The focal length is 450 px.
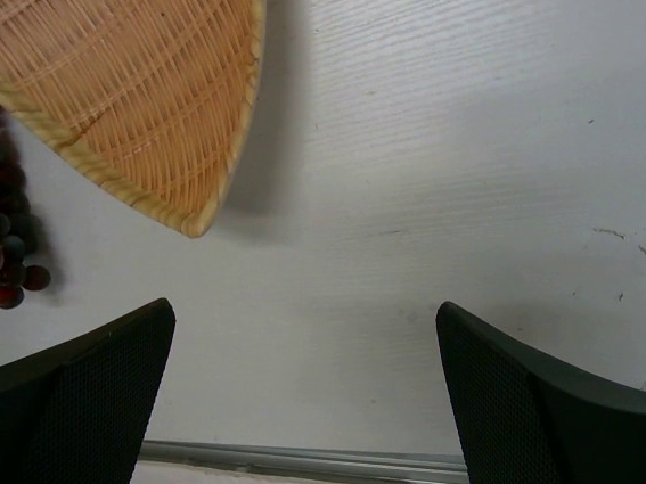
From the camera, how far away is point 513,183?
0.24 m

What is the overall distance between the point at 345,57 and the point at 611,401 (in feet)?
0.74

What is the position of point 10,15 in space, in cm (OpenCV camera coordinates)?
(-19.9, -14.4, 28.7)

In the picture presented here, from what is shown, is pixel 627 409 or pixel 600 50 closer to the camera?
pixel 627 409

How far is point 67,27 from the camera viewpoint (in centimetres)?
28.8

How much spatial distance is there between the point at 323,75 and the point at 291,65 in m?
0.02

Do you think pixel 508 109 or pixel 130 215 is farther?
pixel 130 215

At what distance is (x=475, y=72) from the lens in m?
0.23

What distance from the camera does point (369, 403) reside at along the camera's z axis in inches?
11.77

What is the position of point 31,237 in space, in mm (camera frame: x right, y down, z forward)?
(-233, -4, 353)

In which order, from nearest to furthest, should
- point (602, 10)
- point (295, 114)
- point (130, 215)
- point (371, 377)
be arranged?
1. point (602, 10)
2. point (295, 114)
3. point (371, 377)
4. point (130, 215)

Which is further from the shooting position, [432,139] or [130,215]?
[130,215]

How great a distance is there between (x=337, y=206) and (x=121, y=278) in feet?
0.61

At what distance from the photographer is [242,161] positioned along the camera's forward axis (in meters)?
0.29

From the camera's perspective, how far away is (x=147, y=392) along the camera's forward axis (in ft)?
0.41

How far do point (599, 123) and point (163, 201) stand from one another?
0.770 feet

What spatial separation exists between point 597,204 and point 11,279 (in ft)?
1.26

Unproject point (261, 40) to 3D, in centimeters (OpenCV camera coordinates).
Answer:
(-3.1, -10.0, 22.5)

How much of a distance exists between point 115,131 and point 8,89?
76mm

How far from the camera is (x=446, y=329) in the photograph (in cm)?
13.9

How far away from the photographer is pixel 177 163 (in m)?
0.27

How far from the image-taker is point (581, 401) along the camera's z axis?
6.9 cm

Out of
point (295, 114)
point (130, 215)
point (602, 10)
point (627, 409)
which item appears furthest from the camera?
point (130, 215)
